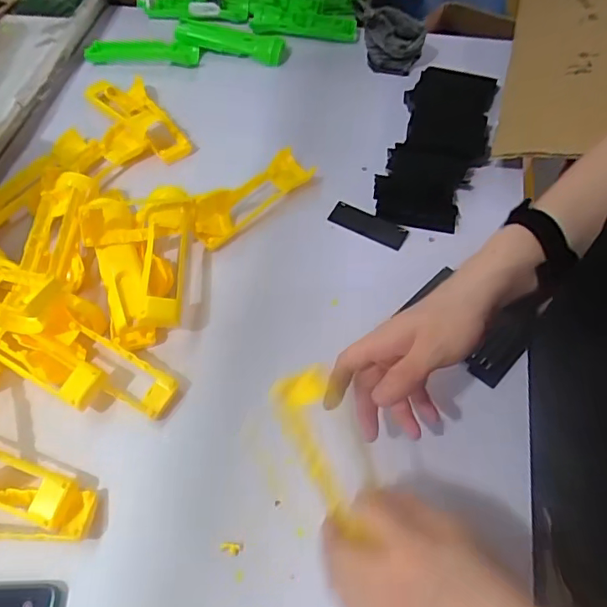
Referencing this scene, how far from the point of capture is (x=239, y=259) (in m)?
0.584

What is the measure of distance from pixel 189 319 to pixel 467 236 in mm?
322

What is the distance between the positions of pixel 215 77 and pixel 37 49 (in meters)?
0.237

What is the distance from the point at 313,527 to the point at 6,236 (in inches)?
18.96

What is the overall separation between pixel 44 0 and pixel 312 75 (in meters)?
0.405

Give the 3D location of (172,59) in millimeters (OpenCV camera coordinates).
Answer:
(-190, -353, 754)

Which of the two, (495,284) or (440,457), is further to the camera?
(440,457)

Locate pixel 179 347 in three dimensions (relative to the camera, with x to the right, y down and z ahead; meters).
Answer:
(-0.125, 0.044, 0.527)

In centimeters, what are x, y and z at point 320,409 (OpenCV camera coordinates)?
(1.3, 7.8, 38.2)

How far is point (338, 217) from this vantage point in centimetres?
60.6

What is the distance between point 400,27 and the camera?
2.320 feet

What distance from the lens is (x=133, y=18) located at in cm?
83.0

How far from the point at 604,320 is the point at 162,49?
0.692m

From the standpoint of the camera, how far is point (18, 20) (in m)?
0.738

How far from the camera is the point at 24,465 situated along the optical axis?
0.440 meters

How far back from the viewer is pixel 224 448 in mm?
492

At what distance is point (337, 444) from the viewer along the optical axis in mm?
379

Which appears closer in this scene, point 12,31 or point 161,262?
point 161,262

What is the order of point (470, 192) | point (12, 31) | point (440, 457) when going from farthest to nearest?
point (12, 31)
point (470, 192)
point (440, 457)

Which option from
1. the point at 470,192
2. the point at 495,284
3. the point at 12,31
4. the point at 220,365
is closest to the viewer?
the point at 495,284

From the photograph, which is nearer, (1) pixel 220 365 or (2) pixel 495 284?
(2) pixel 495 284

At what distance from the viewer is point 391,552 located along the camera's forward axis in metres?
0.331

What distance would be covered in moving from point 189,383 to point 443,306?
0.854ft
